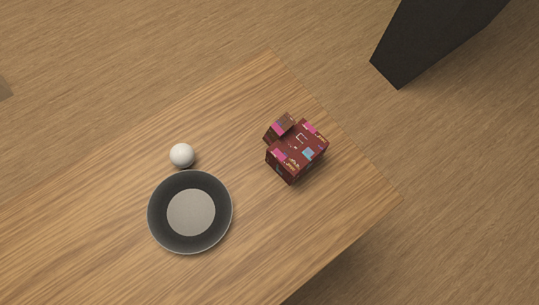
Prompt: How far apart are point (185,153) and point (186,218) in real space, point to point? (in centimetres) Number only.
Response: 16.3

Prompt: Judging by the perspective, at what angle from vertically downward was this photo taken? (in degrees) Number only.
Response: 21

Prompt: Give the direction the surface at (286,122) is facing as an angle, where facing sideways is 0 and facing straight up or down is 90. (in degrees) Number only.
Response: 79

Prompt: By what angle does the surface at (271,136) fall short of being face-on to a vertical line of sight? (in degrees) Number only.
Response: 90

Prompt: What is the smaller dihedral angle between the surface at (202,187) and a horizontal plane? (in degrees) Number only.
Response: 21

